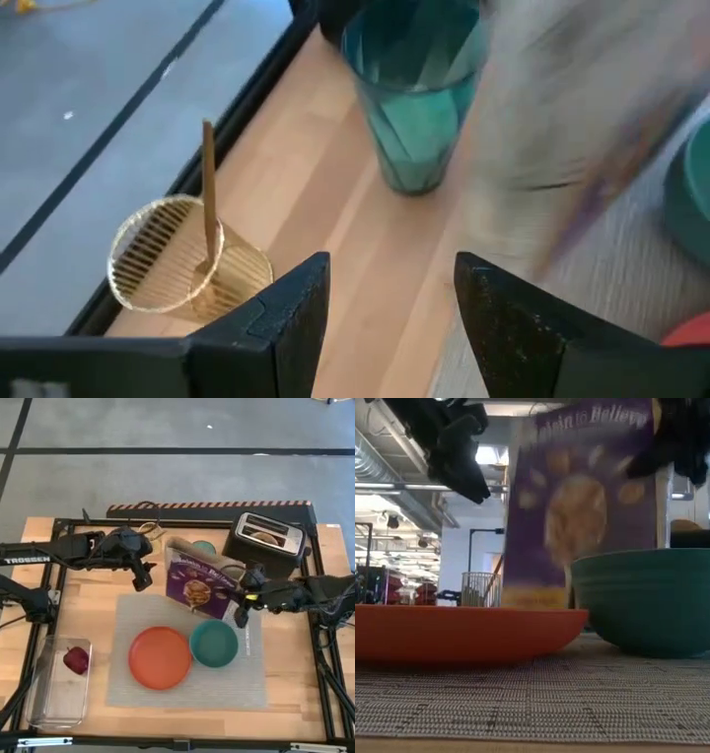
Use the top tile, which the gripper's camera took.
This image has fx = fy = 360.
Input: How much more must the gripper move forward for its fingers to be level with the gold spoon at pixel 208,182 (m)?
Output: 0.108
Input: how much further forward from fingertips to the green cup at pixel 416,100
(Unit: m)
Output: 0.117
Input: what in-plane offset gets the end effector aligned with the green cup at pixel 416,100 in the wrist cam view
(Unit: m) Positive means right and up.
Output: [+0.023, +0.041]
